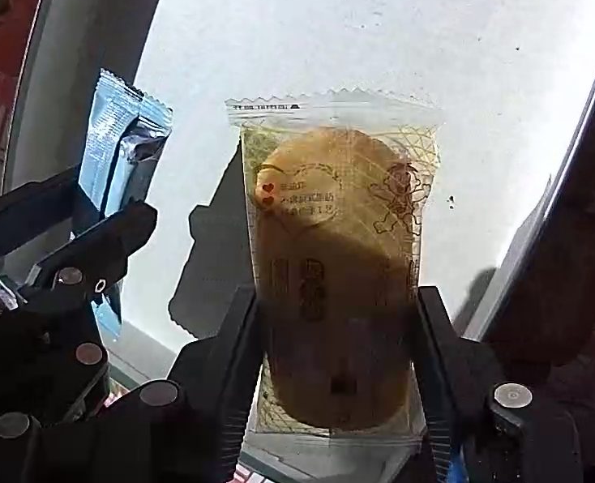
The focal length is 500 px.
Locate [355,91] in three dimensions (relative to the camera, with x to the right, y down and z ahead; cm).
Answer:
(1.7, -4.4, 14.1)

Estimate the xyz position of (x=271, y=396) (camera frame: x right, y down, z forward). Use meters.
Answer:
(-0.007, 0.038, 0.118)

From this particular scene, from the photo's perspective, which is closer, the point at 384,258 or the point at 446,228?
the point at 384,258

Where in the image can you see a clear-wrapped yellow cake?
(332,251)

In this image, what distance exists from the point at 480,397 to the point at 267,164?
0.06 metres

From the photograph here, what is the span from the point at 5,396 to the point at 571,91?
171 millimetres

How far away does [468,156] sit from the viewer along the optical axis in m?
0.13

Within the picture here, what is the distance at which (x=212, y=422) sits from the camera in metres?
0.08

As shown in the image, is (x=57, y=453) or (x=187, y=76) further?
(x=187, y=76)

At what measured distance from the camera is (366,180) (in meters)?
0.10

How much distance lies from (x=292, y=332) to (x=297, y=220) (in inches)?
1.01

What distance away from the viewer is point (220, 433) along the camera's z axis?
76mm

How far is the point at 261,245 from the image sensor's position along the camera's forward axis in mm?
105

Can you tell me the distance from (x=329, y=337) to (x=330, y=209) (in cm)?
2.9

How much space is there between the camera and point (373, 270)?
102 millimetres

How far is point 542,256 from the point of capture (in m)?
0.14

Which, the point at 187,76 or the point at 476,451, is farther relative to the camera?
the point at 187,76

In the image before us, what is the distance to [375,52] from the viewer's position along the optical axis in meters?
0.14
